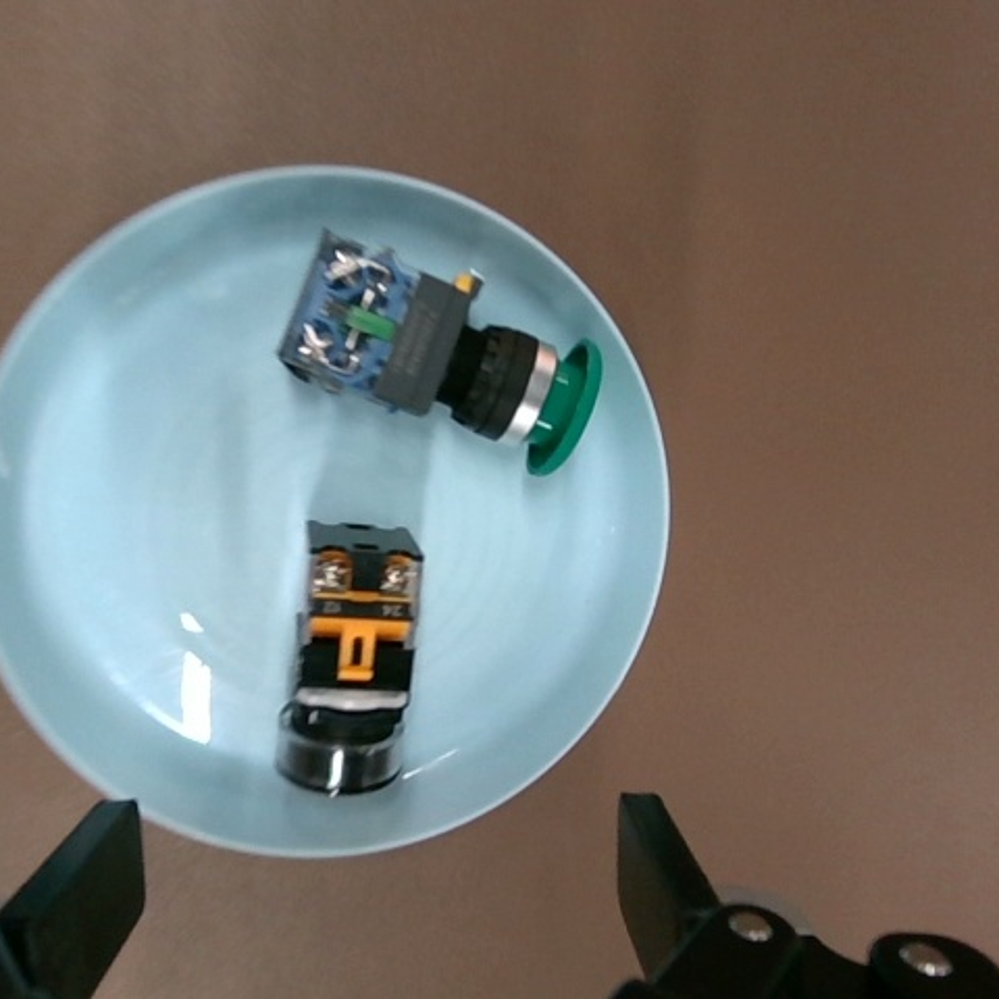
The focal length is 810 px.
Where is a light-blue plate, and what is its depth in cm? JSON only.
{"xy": [148, 469], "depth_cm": 21.8}
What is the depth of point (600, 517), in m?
0.237
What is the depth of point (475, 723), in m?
0.246
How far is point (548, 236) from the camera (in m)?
0.229
